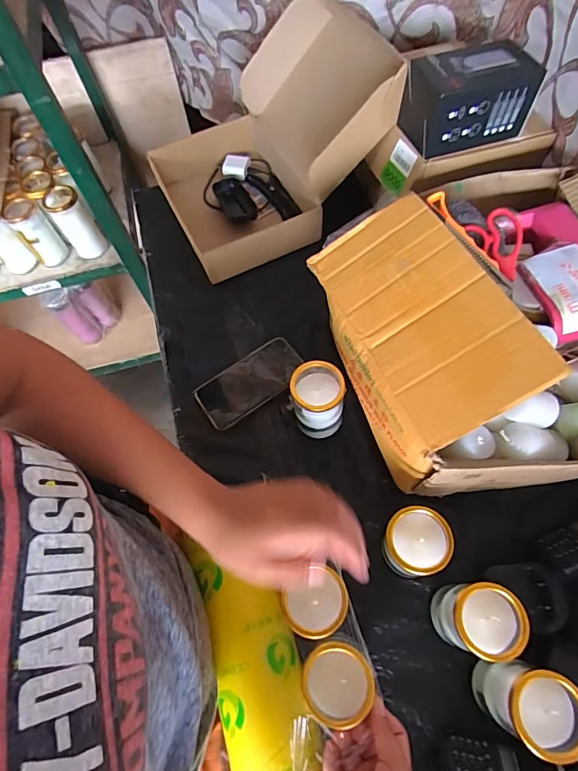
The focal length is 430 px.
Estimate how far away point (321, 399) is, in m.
0.523
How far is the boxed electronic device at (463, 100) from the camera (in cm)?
57.2
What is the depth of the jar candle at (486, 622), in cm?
44.1
